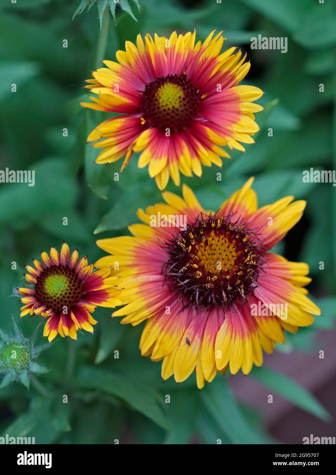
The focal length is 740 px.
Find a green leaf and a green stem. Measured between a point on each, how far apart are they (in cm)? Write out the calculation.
Green leaf: at (124, 392), depth: about 27.5 cm
Green stem: at (103, 38), depth: about 26.0 cm
Difference across the image: about 12.8 cm
Depth difference = 27.5 - 26.0 = 1.5 cm
Straight-line distance = sqrt(difference across the image^2 + depth difference^2) = sqrt(12.8^2 + 1.5^2) = 12.9 cm
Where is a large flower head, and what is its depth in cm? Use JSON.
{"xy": [210, 283], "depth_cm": 25.4}
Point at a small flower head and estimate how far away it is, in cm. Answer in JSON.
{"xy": [173, 105], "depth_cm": 24.4}
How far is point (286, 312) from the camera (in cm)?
25.7
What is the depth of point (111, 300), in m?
0.234
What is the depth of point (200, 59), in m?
0.241
